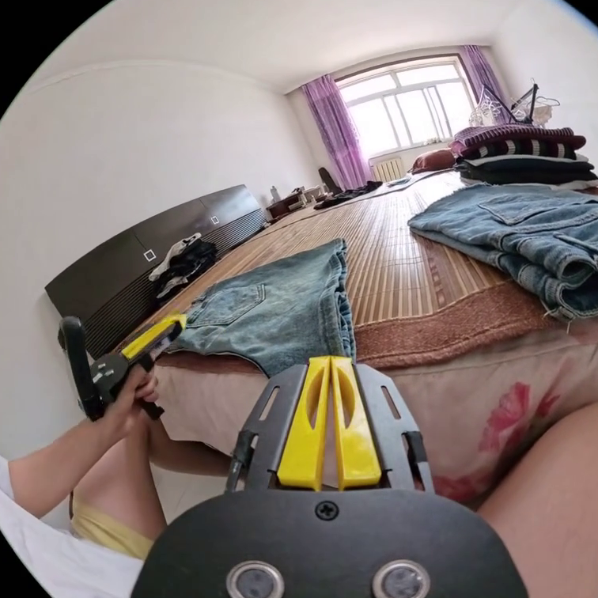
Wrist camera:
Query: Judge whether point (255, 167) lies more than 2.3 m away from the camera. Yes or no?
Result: yes
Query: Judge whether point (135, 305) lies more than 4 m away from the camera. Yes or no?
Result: no
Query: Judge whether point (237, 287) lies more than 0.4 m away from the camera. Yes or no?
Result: yes
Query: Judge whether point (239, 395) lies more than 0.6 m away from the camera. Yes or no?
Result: no
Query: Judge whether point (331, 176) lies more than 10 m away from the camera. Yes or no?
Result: no
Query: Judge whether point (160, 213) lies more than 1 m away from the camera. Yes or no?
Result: yes
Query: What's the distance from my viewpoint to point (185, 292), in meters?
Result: around 1.50 m
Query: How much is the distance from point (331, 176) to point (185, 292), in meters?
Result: around 5.33 m
